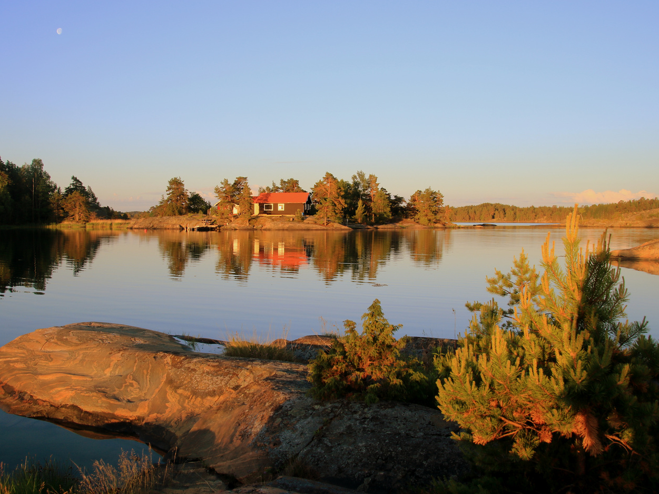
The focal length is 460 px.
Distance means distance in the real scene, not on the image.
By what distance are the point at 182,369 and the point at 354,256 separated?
111ft

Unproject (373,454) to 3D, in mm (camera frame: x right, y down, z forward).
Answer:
(542, 2545, 5541)

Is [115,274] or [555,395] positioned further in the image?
[115,274]

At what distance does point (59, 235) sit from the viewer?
7668 centimetres

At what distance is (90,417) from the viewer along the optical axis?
8.80 meters

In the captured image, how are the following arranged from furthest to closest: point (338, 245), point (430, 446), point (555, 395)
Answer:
1. point (338, 245)
2. point (430, 446)
3. point (555, 395)

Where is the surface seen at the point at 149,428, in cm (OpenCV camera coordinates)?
(-321, 325, 818)

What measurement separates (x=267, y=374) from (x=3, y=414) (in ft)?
18.1

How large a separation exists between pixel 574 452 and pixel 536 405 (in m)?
0.53

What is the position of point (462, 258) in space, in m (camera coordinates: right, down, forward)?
(11.93, 1.05, 40.82)

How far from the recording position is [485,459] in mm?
3605

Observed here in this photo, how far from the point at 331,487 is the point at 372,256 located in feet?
124

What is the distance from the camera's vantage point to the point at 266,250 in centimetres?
5047

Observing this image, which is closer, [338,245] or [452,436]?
[452,436]

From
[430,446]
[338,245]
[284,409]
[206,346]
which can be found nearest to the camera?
[430,446]

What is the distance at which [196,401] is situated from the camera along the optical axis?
26.2ft

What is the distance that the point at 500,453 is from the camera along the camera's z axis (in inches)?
142

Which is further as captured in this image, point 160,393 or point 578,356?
point 160,393

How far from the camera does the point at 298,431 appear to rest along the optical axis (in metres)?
6.22

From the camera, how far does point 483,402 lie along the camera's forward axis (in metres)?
3.63

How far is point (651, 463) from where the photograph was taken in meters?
3.23

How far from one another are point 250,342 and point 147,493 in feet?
20.2

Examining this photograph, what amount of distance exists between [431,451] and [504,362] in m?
2.31
